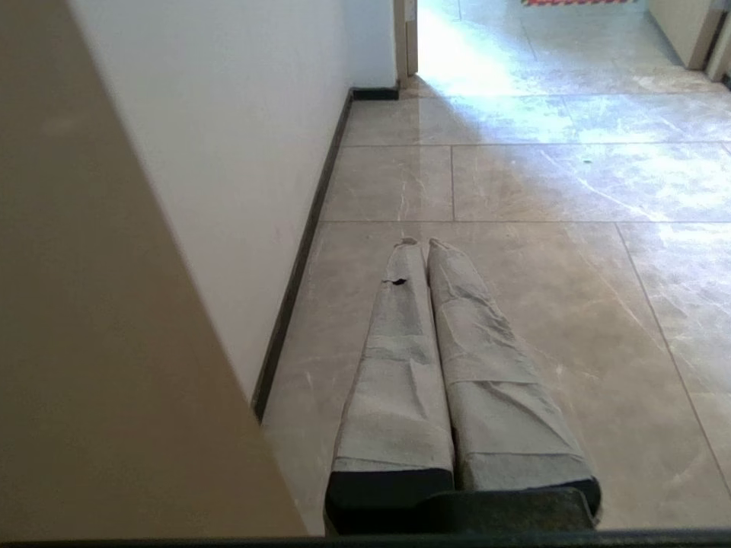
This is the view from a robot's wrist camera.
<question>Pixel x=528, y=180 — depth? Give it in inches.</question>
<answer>54.7 inches</answer>
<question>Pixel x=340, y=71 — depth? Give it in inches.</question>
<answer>63.9 inches</answer>
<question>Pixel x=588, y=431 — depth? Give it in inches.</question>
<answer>31.8 inches</answer>
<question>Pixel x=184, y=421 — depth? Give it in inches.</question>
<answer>11.2 inches</answer>
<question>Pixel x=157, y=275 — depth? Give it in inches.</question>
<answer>10.5 inches</answer>
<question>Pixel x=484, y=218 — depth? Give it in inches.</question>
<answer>50.0 inches</answer>
